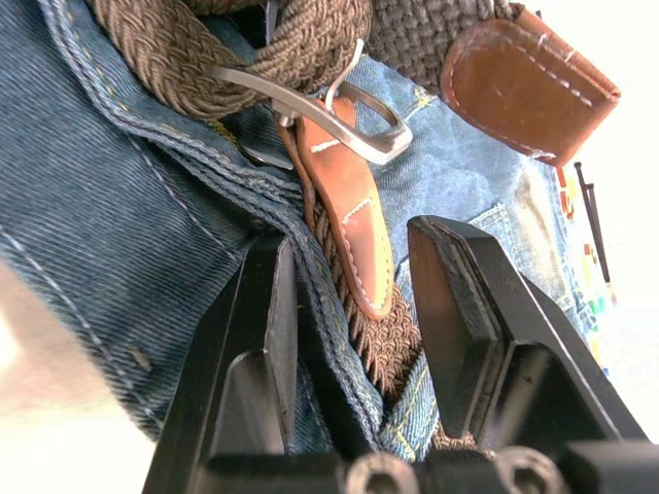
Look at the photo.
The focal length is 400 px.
Relative to the camera, pixel column 283, row 89 sits at a depth of 7.7cm.
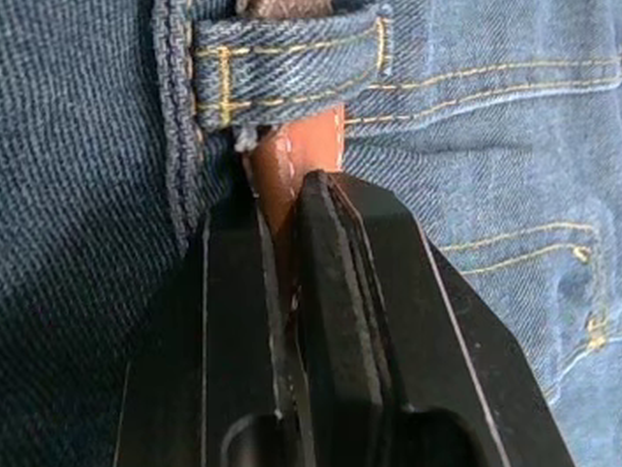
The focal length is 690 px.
Relative to the camera, pixel column 198, row 177 sits at a depth of 8.7cm.
